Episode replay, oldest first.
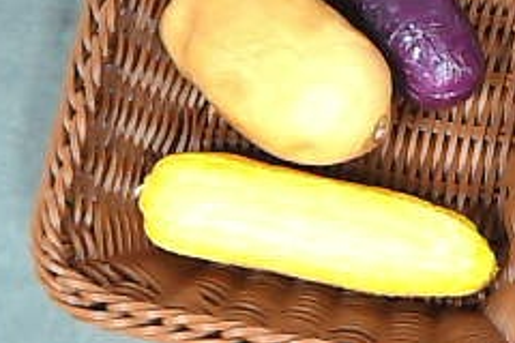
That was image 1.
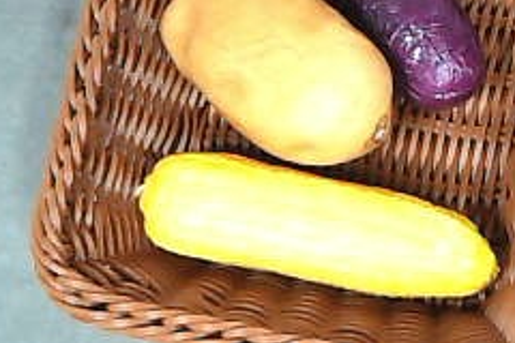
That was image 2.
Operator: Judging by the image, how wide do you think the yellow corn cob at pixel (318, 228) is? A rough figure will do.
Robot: 4 centimeters
